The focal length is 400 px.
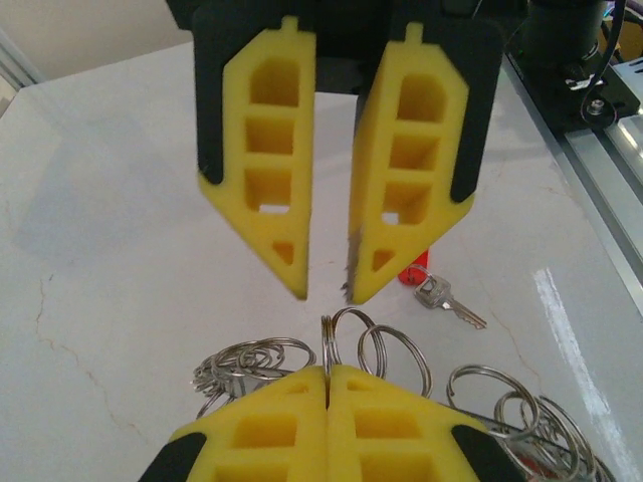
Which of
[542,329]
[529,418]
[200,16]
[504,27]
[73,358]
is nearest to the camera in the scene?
[200,16]

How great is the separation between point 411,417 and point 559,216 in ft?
0.93

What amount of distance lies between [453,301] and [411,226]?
0.661 ft

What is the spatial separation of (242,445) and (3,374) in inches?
14.96

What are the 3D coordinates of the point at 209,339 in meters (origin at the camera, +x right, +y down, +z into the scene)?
(-0.088, 0.077, 0.307)

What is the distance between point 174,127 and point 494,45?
1.523ft

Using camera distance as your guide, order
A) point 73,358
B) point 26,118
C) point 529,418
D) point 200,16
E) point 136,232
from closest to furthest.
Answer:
point 200,16
point 529,418
point 73,358
point 136,232
point 26,118

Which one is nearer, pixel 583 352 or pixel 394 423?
pixel 394 423

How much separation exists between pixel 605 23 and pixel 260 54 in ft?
1.46

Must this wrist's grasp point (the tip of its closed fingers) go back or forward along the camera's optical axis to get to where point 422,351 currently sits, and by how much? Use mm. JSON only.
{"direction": "forward", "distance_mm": 170}

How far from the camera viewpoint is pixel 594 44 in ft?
1.16

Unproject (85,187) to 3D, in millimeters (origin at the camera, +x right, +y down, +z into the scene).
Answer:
(-276, -62, 457)

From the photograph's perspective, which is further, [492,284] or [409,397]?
[492,284]

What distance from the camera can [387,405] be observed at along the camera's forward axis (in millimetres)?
72

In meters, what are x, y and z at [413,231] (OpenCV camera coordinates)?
(0.022, -0.002, 0.095)

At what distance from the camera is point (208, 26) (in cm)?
8.4

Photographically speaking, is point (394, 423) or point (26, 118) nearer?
point (394, 423)

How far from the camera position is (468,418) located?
0.221 ft

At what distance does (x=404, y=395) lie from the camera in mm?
76

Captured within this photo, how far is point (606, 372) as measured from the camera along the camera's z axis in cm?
23.2

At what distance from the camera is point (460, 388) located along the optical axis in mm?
245

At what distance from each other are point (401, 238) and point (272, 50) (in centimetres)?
5.1

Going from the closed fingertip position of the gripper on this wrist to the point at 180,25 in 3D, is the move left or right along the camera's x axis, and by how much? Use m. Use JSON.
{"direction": "left", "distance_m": 0.044}

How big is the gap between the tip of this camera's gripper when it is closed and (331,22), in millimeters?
95

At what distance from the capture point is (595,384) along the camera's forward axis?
0.23 m

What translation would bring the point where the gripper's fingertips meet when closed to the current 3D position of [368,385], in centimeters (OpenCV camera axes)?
(0.8, -0.5, -1.2)

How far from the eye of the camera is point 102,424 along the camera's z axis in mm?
287
